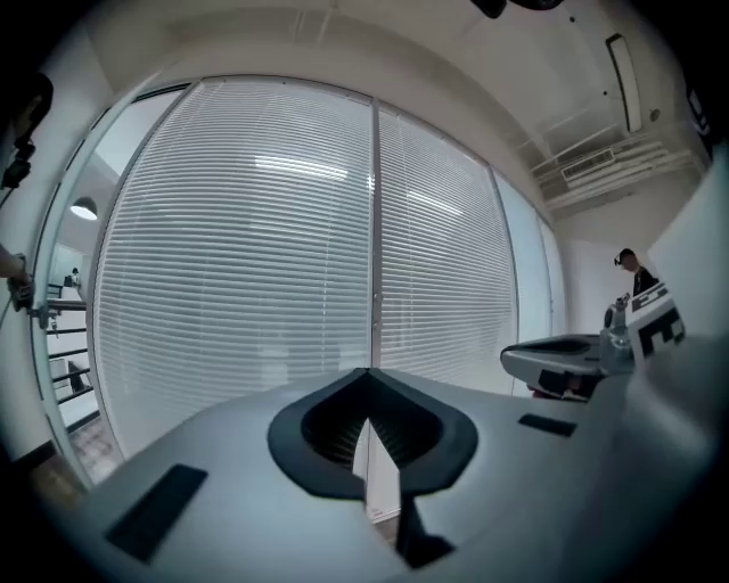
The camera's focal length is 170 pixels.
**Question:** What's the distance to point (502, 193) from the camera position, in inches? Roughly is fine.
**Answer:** About 43 in

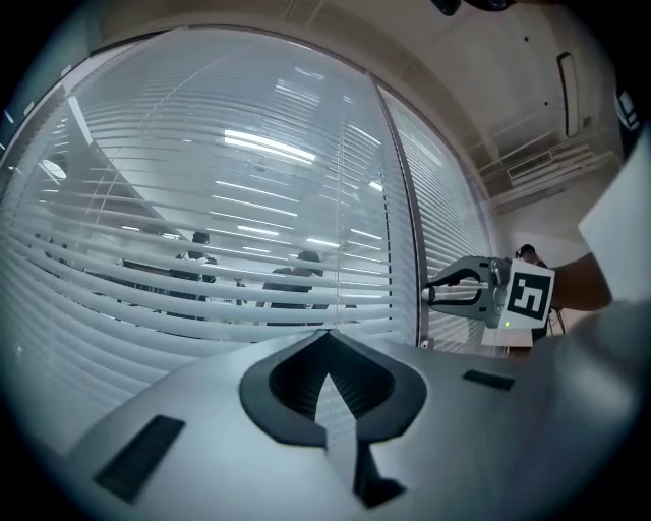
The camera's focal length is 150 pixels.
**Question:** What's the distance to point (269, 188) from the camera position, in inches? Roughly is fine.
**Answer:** About 7 in

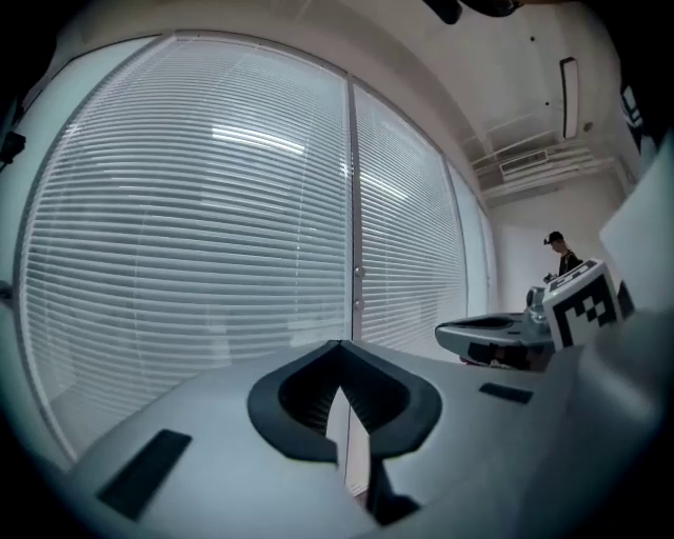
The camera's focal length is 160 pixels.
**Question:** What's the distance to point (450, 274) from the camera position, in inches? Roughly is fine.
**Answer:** About 34 in

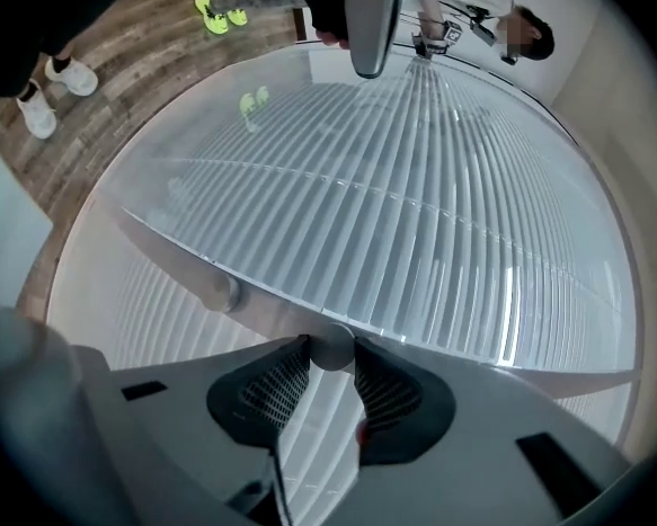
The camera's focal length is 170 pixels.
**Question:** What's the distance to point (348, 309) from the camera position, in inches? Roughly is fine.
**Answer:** About 6 in

